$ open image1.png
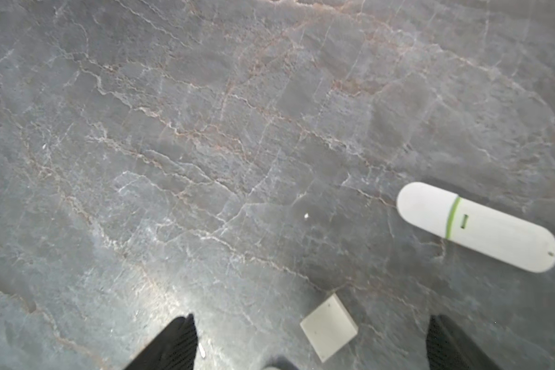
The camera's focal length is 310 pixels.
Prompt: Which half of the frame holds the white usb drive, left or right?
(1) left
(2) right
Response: (2) right

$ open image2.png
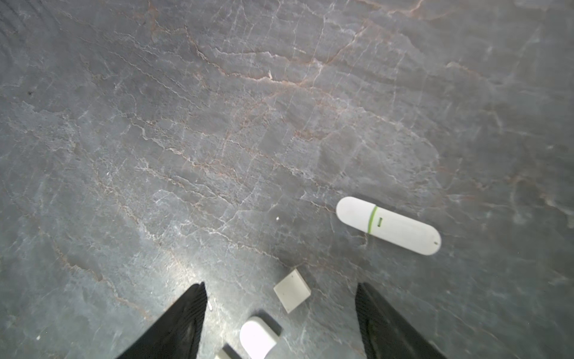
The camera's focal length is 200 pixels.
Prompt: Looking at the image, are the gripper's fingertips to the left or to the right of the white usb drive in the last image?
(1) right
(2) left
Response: (2) left

